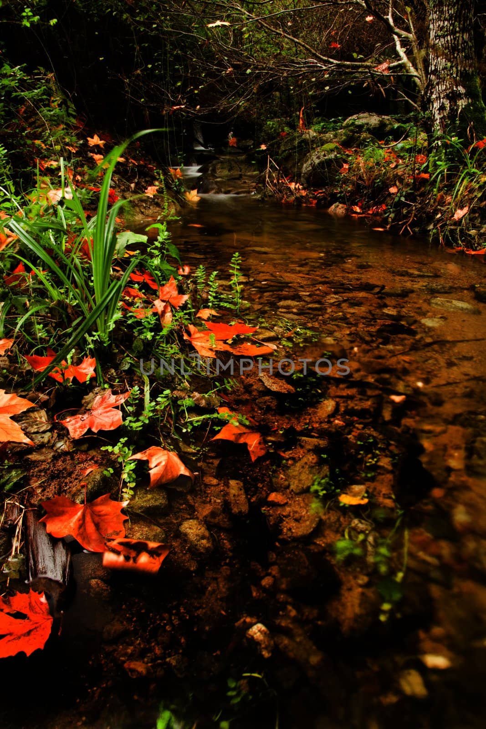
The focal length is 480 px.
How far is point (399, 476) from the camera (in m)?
1.051
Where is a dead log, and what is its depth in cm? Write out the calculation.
Position in the image: (47, 563)
Endpoints: (30, 509), (61, 610)
Apparent span = √((61 − 30)² + (610 − 509)²) = 106 px
Physical span ≈ 19.1 cm
Distance from the camera = focal length × physical span ÷ apparent span = 480 × 19.1 ÷ 106 = 86.5 cm
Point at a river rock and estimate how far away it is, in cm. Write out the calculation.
Position in the image: (375, 125)
Endpoints: (345, 120), (406, 130)
Apparent span = √((406 − 345)² + (130 − 120)²) = 62 px
Physical span ≈ 61.9 cm
Distance from the camera = focal length × physical span ÷ apparent span = 480 × 61.9 ÷ 62 = 479.2 cm
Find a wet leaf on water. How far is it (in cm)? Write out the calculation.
Position in the image: (85, 521)
Endpoints: (43, 516), (122, 524)
Apparent span = √((122 − 43)² + (524 − 516)²) = 79 px
Physical span ≈ 15.2 cm
Distance from the camera = focal length × physical span ÷ apparent span = 480 × 15.2 ÷ 79 = 92.4 cm
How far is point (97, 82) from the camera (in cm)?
436.6
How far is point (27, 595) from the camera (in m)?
0.823
